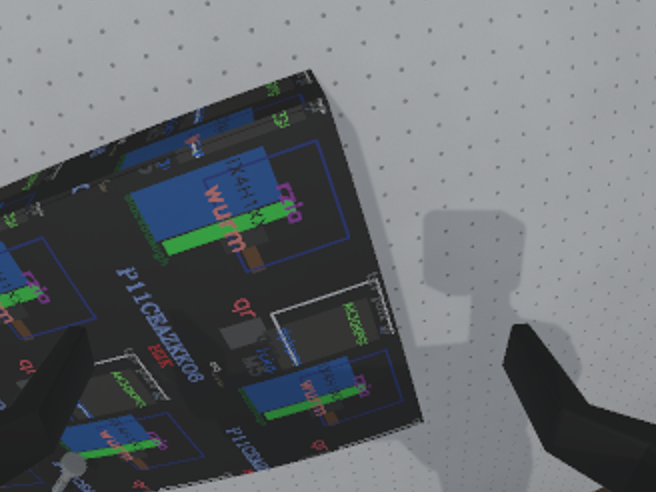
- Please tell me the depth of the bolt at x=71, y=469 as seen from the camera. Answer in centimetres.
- around 16.5 centimetres
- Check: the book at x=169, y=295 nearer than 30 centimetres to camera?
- yes
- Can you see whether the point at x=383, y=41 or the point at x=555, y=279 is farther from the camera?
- the point at x=555, y=279
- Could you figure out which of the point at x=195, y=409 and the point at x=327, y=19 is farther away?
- the point at x=195, y=409
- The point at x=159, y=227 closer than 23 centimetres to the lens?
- yes
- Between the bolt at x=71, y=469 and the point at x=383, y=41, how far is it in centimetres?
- around 17.7 centimetres
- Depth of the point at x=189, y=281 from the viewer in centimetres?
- around 13.5 centimetres
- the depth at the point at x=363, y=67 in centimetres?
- around 13.7 centimetres
